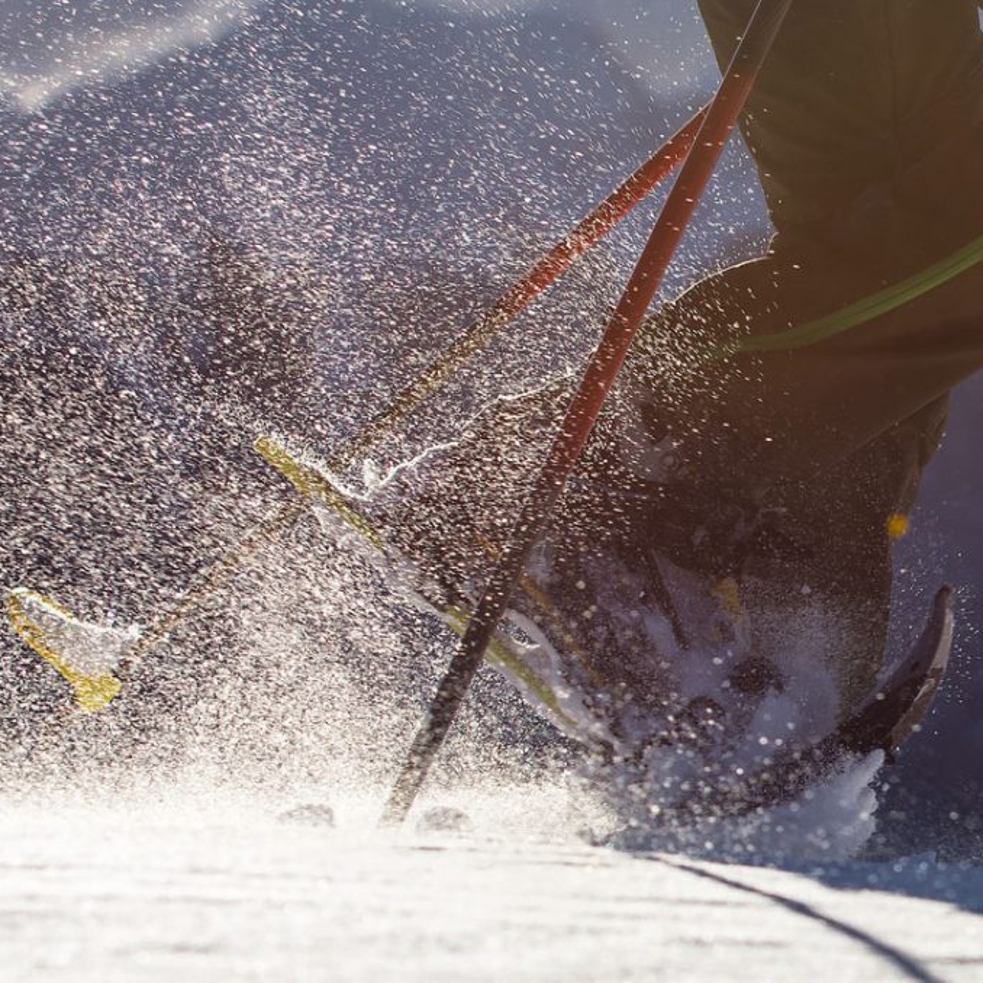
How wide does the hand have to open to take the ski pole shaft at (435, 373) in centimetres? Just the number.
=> 1.8
